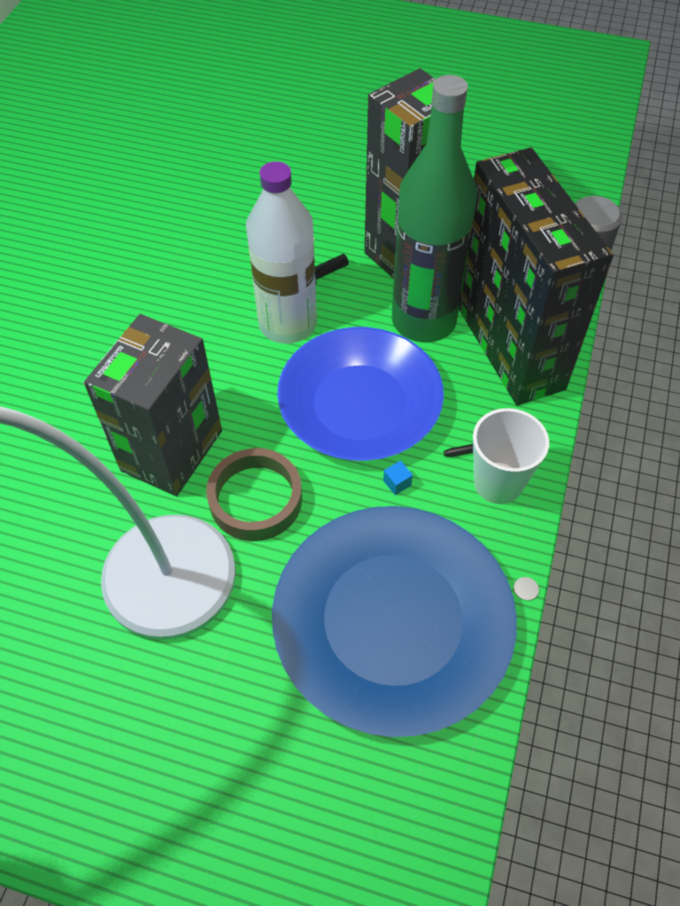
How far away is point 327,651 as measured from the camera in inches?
31.30

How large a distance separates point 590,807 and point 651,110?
1802mm

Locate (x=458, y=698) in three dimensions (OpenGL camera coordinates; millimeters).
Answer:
(103, -214, -765)

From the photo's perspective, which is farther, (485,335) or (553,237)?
(485,335)

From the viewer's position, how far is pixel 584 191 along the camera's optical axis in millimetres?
1130

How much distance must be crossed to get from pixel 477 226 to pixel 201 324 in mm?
332

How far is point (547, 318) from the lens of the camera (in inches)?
32.78

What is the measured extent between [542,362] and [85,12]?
37.63 inches

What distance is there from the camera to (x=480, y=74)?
1.264 m

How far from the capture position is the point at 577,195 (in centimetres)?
112.7

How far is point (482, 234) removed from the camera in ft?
2.932

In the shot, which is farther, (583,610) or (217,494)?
(583,610)

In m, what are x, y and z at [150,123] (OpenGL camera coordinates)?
(-0.260, 0.454, -1.209)

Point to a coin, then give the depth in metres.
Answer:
(526,588), 0.831 metres

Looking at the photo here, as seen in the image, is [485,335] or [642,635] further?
[642,635]

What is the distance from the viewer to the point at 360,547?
849mm

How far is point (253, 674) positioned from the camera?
0.790 m

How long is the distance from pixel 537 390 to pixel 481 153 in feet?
1.340
